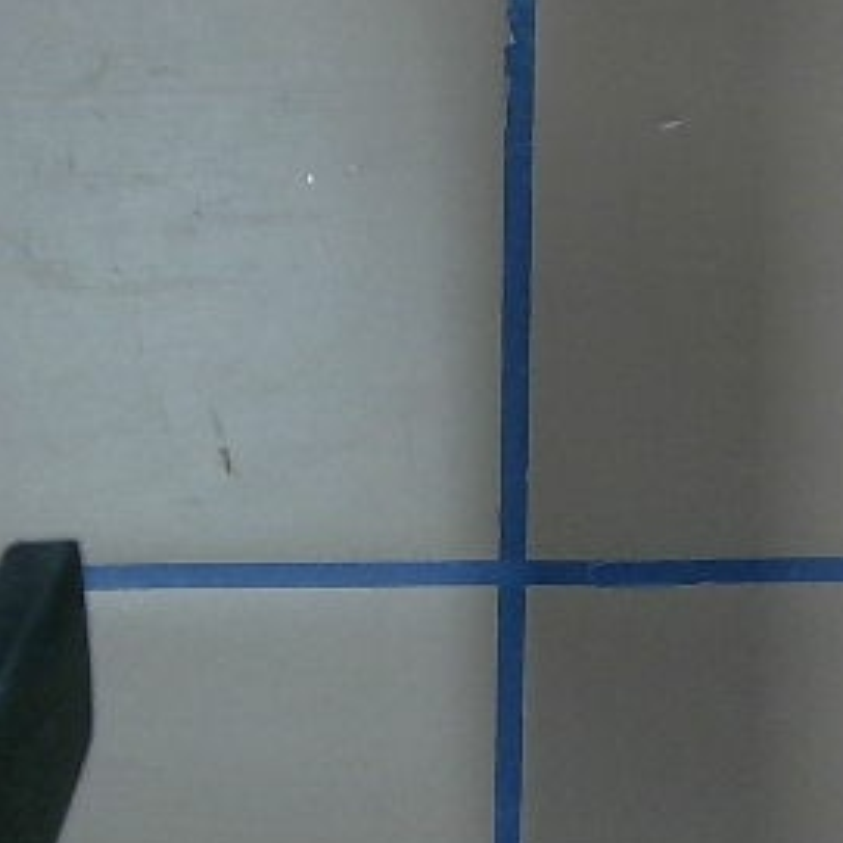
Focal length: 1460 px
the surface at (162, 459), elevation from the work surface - 0.0 centimeters.
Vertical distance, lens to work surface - 47.8 centimeters.
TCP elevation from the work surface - 33.2 centimeters.
